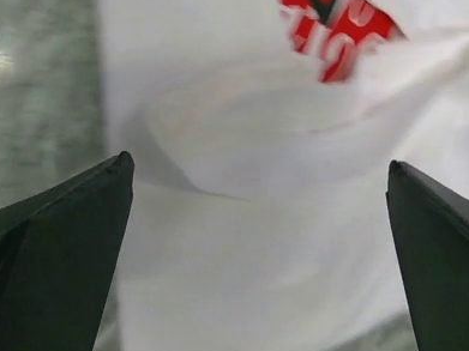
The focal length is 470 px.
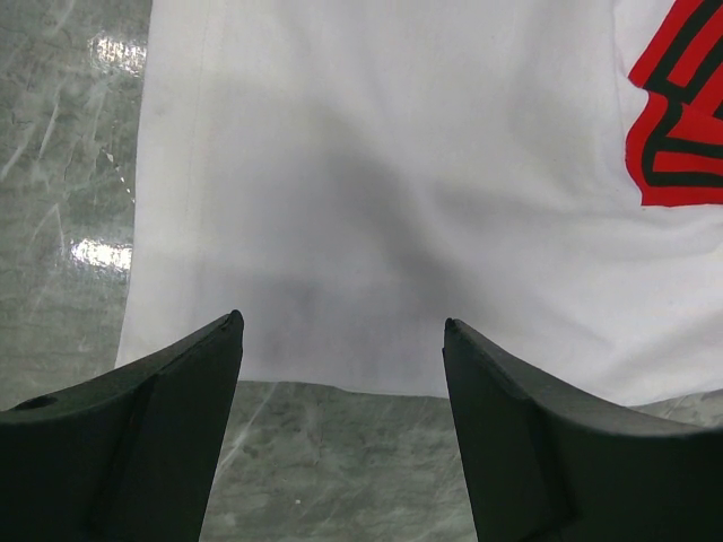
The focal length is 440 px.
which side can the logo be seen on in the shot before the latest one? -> right
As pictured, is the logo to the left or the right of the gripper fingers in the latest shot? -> right
